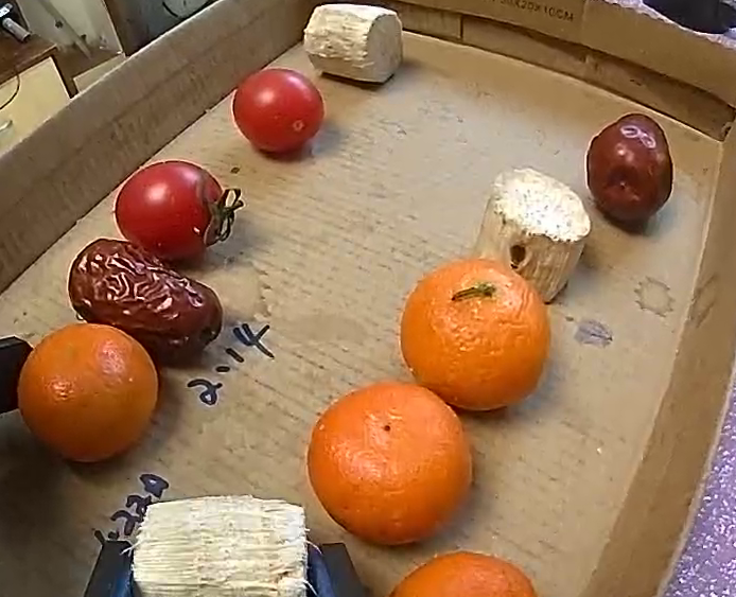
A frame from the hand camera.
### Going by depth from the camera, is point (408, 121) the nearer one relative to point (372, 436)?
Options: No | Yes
No

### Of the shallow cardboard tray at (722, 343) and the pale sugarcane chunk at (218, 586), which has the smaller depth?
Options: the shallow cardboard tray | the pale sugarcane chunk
the pale sugarcane chunk

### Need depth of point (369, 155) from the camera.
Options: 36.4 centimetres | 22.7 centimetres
22.7 centimetres

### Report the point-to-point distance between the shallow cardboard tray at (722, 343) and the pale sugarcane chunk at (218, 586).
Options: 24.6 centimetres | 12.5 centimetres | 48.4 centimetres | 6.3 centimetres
12.5 centimetres

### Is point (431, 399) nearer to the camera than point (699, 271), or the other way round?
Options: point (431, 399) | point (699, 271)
point (431, 399)

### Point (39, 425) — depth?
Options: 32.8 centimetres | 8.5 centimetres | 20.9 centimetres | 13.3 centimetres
13.3 centimetres

